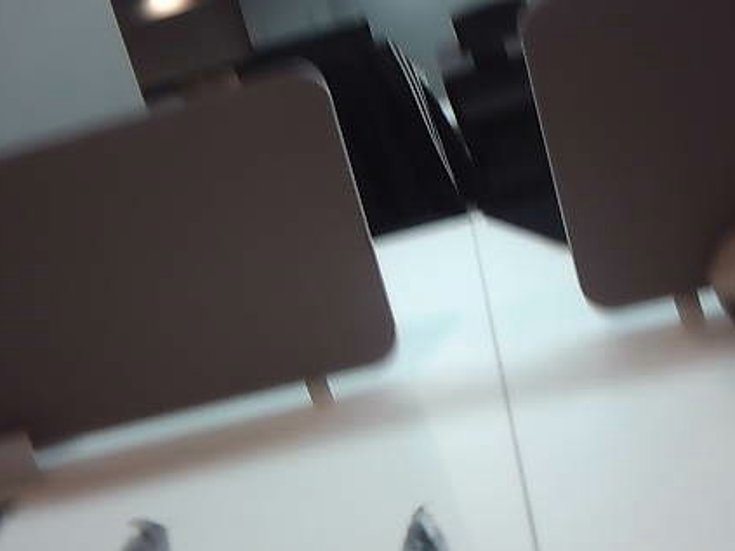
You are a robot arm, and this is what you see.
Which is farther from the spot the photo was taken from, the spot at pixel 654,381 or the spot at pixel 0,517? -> spot at pixel 0,517
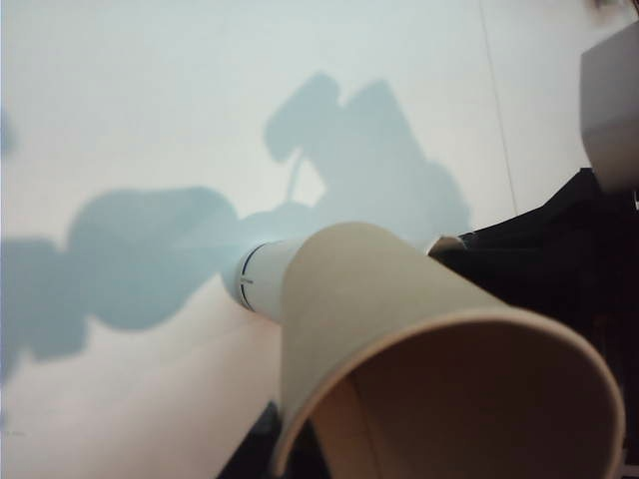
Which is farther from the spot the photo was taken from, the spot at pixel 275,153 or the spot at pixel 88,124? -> spot at pixel 275,153
